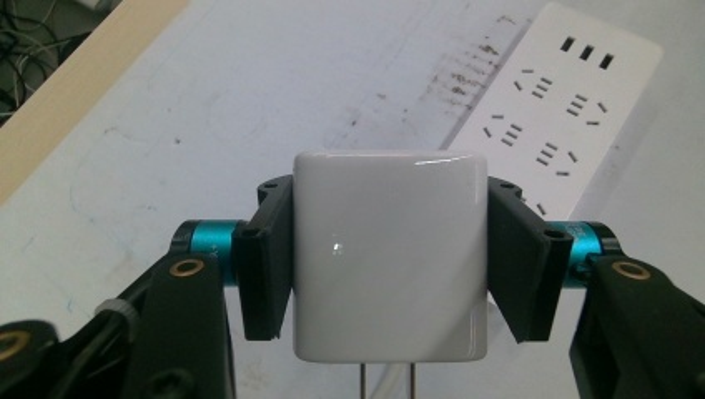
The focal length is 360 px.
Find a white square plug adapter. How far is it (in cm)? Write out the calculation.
Pixel: (391, 253)
Edges: (389, 152), (389, 361)
Size in pixels = 361 - 152 = 209 px
Real size ~ 5.1 cm
Distance from the camera = focal length * real size / size in pixels = 360 * 5.1 / 209 = 8.8 cm
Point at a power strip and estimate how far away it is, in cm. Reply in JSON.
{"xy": [554, 108], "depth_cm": 24.0}
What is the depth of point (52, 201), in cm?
29.6
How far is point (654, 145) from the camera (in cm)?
25.4
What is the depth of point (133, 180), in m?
0.293
